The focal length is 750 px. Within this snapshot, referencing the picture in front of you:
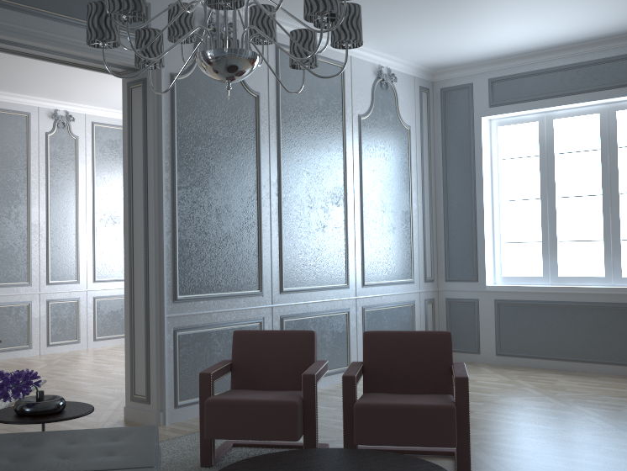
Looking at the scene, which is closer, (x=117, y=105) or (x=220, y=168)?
(x=220, y=168)

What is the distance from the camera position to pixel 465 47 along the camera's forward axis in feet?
20.8

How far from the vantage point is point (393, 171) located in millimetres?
6633

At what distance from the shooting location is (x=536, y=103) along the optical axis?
657cm

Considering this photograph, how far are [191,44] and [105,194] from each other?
4164 millimetres

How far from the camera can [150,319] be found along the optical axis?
4.56 meters

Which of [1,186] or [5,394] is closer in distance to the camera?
[5,394]

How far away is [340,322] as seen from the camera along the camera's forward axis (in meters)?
5.96

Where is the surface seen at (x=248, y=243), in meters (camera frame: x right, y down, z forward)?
(-0.45, 0.06, 5.16)

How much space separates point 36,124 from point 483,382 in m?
5.30

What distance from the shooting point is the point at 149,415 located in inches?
179

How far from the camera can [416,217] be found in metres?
6.91

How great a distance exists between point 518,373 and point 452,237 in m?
1.43

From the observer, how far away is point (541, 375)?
6.16 meters

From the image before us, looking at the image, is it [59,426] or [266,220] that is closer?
[59,426]

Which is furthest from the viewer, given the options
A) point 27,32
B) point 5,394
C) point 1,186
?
point 1,186

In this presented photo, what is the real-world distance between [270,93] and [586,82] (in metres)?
2.77

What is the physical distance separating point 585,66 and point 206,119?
11.1 ft

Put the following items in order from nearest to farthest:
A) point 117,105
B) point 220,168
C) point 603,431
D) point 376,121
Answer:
point 603,431, point 220,168, point 376,121, point 117,105

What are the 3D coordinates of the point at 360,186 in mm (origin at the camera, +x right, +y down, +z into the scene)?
(387, -410, 6220)

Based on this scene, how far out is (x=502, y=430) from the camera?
4.32m

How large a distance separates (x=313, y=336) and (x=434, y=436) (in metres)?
0.90

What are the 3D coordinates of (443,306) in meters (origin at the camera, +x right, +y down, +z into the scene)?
(1.23, 0.67, 7.14)
